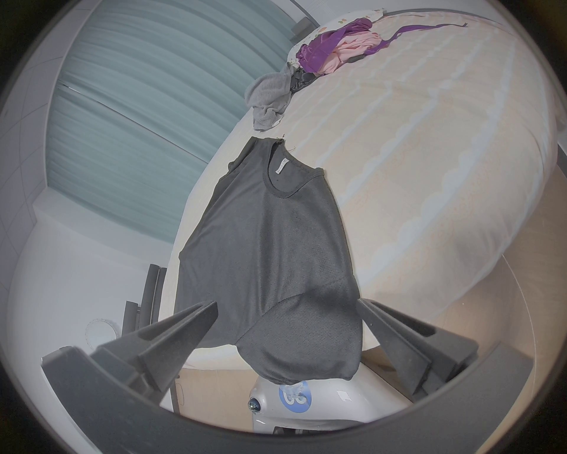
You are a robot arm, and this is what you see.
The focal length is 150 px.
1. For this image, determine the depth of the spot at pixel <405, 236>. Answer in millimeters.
About 103 mm.
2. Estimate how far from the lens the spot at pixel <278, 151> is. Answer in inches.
About 11.9 in.
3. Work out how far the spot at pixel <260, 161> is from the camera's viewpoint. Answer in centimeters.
About 34.0 cm.
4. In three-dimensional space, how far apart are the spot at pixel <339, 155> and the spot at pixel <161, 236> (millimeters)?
About 2881 mm.
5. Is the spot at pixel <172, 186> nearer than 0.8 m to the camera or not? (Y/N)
N.
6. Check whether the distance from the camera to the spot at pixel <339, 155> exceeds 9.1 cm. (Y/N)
Y.
